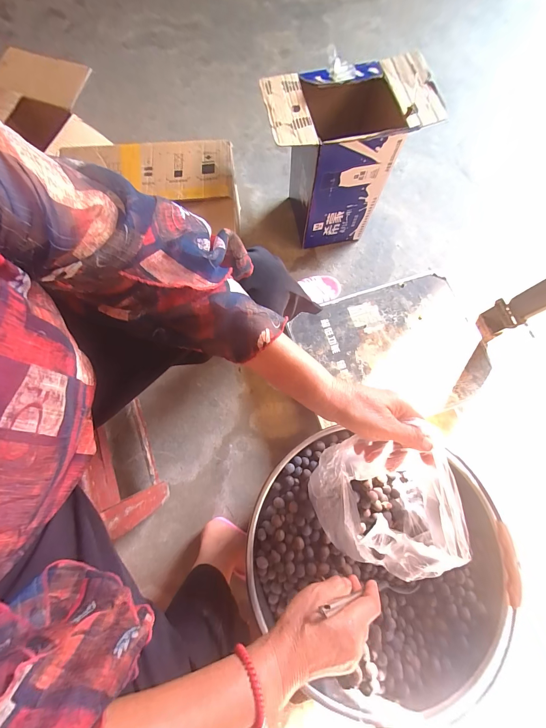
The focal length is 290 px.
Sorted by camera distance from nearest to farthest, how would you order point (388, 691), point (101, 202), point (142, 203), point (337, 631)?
point (101, 202), point (142, 203), point (337, 631), point (388, 691)

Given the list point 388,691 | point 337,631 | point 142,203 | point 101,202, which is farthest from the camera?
point 388,691

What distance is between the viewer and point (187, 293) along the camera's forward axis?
0.879 ft

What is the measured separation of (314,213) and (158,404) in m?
0.60

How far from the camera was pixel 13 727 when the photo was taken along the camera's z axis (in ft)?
0.60

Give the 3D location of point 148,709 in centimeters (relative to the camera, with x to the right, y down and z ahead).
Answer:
(-9.5, 26.4, 22.5)

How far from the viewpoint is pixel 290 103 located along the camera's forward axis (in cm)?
54.3

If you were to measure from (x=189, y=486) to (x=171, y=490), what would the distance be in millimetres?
41

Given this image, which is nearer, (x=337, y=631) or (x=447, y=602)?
(x=337, y=631)

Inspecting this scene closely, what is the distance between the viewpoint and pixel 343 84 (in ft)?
1.80

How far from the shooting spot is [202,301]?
27.0 cm

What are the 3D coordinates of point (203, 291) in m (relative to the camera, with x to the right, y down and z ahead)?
(-0.063, -0.066, 0.270)

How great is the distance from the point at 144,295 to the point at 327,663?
377 mm

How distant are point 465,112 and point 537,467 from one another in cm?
110.0

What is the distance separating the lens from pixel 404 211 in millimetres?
843

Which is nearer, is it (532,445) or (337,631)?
(337,631)

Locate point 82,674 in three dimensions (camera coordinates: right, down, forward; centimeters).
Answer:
(-13.7, 22.3, 21.2)

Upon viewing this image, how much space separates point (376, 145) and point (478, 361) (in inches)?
19.19

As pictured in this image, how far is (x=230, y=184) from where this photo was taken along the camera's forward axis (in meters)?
0.64

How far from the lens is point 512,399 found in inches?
28.35

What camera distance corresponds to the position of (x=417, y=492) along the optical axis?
1.286 ft

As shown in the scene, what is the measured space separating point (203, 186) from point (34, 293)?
55.5 centimetres

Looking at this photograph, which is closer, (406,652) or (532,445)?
(406,652)
